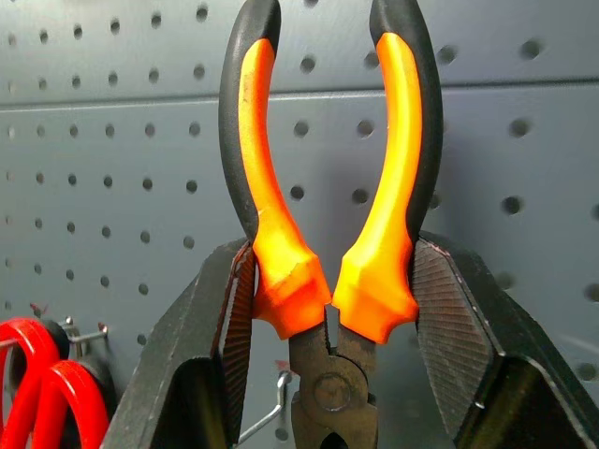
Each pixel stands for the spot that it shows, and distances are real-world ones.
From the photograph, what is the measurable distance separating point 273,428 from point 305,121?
125 mm

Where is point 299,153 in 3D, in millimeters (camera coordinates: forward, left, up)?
(147, -3, 28)

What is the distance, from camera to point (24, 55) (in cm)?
20.0

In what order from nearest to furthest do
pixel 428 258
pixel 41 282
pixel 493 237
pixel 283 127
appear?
pixel 428 258
pixel 493 237
pixel 283 127
pixel 41 282

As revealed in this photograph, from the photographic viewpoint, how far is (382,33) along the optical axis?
0.283ft

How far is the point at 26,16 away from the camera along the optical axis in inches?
7.79

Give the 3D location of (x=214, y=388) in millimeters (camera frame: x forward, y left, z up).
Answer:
(64, 14, -29)

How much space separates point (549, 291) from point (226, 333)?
11.3cm

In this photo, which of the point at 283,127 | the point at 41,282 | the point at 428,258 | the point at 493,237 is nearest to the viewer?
the point at 428,258

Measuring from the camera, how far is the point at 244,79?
0.283 feet

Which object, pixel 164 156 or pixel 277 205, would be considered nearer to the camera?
pixel 277 205

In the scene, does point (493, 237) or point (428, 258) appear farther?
point (493, 237)

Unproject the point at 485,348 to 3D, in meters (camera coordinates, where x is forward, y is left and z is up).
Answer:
(0.061, -0.032, -0.021)

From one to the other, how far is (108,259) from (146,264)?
0.025 metres

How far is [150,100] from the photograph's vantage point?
0.172m

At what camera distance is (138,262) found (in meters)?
0.176

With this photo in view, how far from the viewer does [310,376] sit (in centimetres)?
8.5

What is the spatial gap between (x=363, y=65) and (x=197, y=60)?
0.244ft

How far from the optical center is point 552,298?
0.399 ft

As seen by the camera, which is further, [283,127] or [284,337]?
[283,127]

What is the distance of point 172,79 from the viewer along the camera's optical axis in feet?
0.547

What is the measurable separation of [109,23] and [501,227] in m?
0.197

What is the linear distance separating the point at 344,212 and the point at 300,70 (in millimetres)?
59
